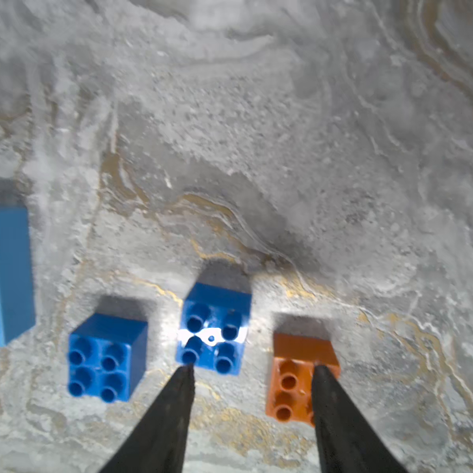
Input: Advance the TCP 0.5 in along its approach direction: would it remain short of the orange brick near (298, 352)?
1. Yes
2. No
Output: 1.
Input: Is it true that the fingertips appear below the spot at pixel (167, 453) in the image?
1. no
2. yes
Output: 1.
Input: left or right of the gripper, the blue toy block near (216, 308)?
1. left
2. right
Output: 1.
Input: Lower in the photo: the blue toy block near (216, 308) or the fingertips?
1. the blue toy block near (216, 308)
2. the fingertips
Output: 2.
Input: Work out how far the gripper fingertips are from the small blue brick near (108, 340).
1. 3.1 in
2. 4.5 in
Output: 1.
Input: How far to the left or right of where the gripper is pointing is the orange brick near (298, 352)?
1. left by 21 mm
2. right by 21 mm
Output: 2.
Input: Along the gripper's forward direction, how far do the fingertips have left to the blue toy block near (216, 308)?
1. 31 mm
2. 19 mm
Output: 1.
